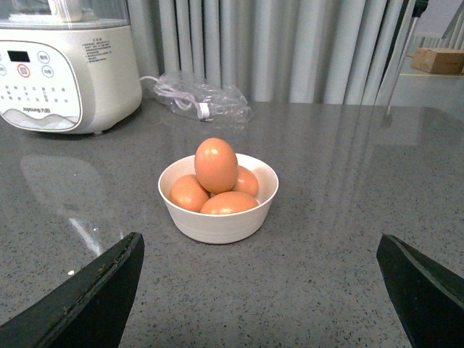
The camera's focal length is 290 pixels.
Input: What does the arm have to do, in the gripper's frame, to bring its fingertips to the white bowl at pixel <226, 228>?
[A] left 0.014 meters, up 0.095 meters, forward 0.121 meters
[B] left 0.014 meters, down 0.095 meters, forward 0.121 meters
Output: [B]
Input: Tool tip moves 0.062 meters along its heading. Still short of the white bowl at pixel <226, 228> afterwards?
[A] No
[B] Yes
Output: [B]
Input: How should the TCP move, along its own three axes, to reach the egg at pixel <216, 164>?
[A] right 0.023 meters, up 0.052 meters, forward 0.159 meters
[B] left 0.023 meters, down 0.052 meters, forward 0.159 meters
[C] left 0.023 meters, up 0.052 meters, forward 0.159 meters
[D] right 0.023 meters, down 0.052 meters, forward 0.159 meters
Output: [B]
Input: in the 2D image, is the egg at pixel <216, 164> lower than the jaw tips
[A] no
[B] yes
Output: [A]
